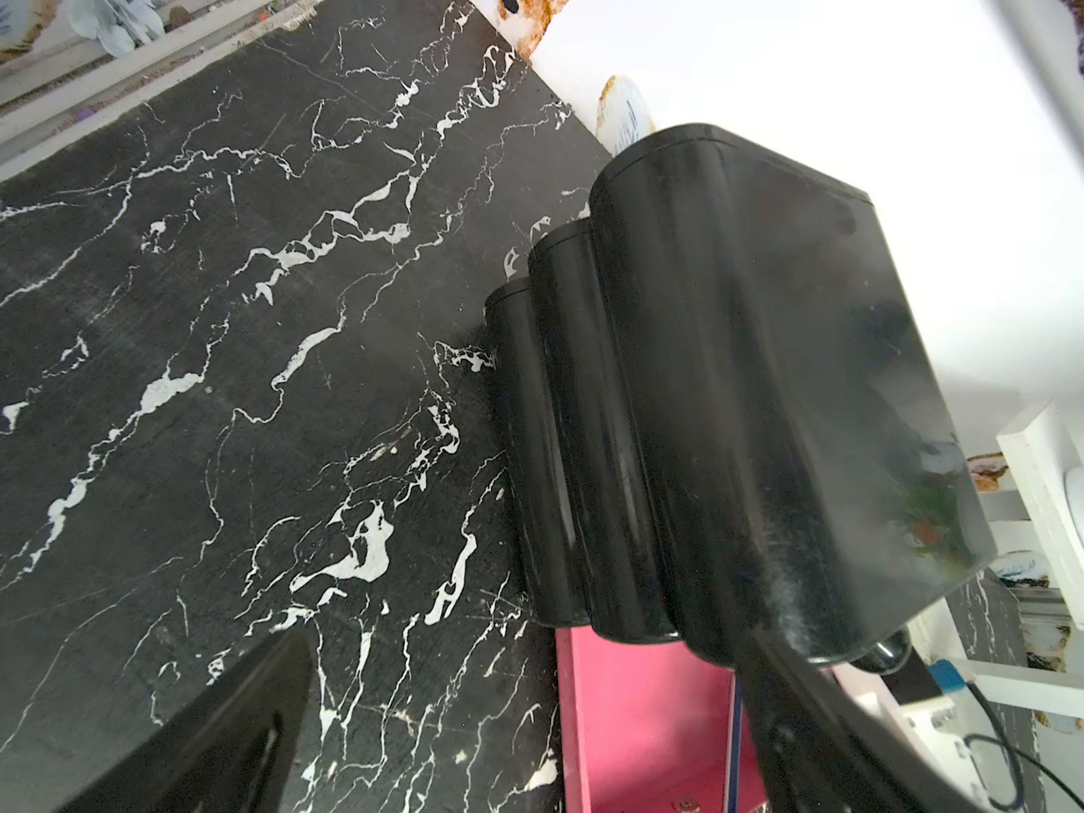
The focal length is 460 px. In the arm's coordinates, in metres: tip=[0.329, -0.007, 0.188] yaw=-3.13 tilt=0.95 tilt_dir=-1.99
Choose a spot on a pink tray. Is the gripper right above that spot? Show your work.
Pink tray: at (646, 706)
Going straight down, the gripper lands at: (356, 612)
Error right in the image ≈ 0.193 m
Error up in the image ≈ -0.060 m
Image right, in the arm's axes = (cos(yaw), sin(yaw)) = (cos(-3.13), sin(-3.13)) = (-1.000, -0.012)
Image up, in the arm's axes = (-sin(yaw), cos(yaw)) = (0.012, -1.000)
Move = error right × image right + error up × image up = 0.193 × (-1.000, -0.012) + (-0.060) × (0.012, -1.000) = (-0.194, 0.058) m
Goal = tip + move = (0.329, -0.007) + (-0.194, 0.058) = (0.135, 0.051) m
Distance to move = √((-0.194)² + 0.058²) = 0.202 m
Lined up (within 0.02 m)? 0.202 ≥ 0.02, so no
